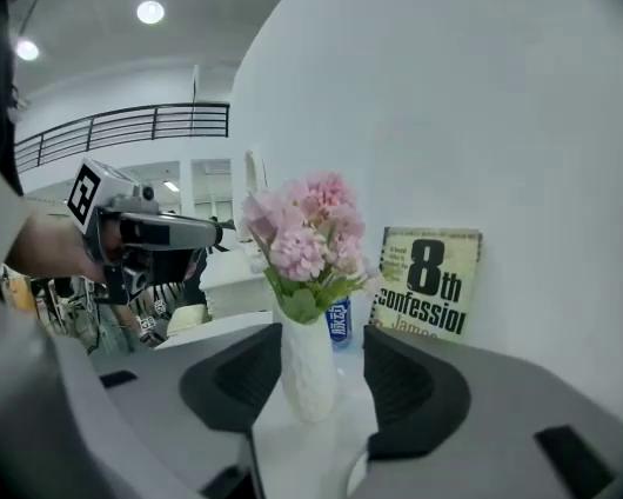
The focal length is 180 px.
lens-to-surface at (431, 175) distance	24.9 centimeters
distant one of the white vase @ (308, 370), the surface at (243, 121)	The surface at (243, 121)
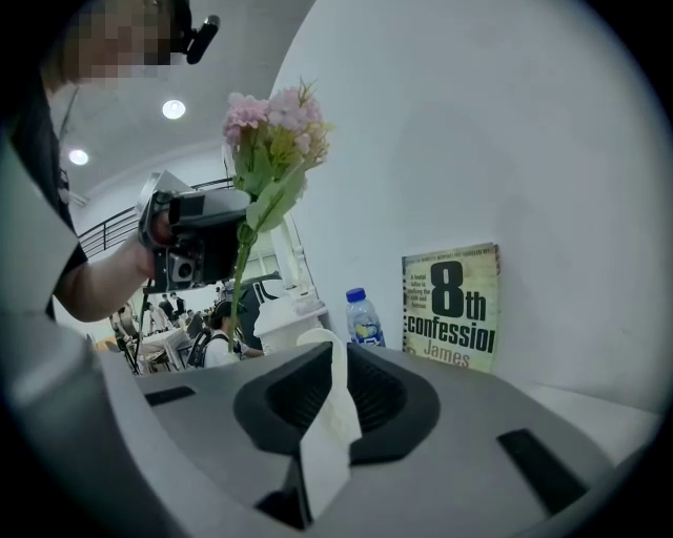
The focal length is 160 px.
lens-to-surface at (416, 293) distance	27.5 centimeters
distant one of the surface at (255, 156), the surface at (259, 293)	The surface at (259, 293)
